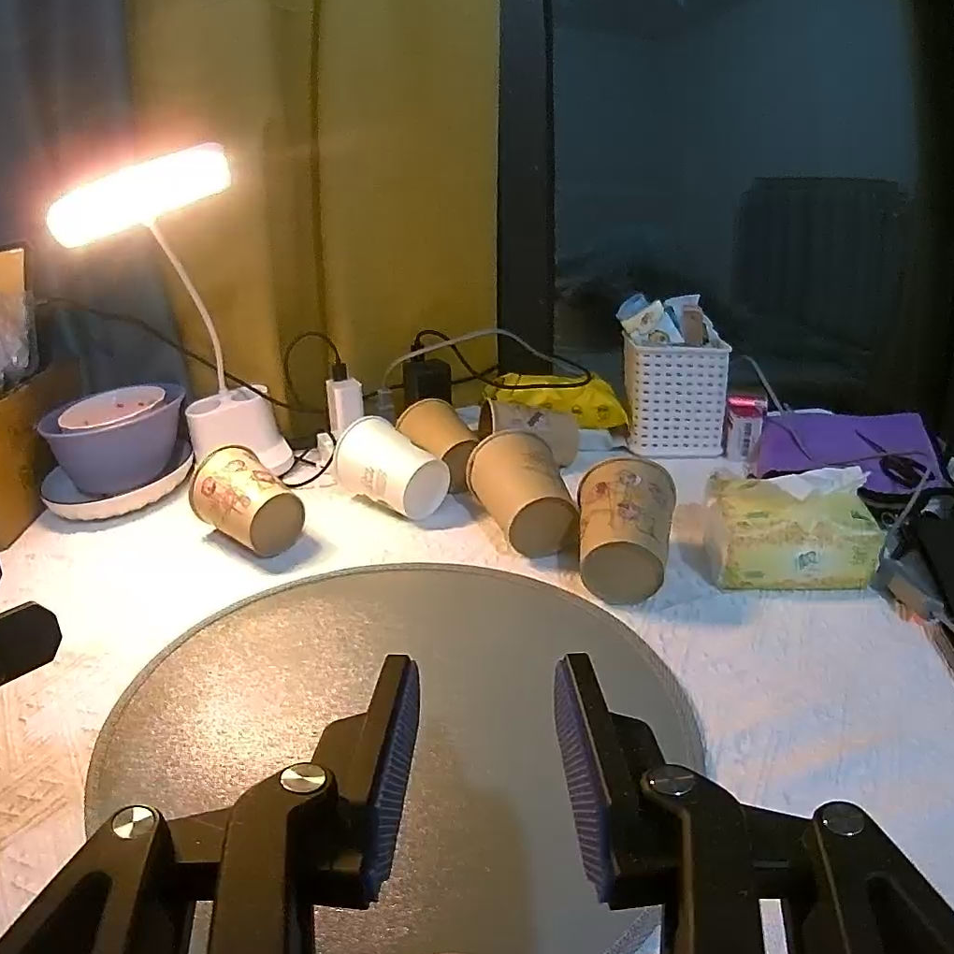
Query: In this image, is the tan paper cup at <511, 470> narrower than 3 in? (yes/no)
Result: yes
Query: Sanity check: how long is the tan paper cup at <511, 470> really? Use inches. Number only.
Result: 3.9
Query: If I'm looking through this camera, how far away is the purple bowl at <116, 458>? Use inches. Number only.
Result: 18.1
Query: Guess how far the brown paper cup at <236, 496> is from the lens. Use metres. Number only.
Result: 0.402
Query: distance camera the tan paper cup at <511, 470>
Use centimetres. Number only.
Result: 41.4
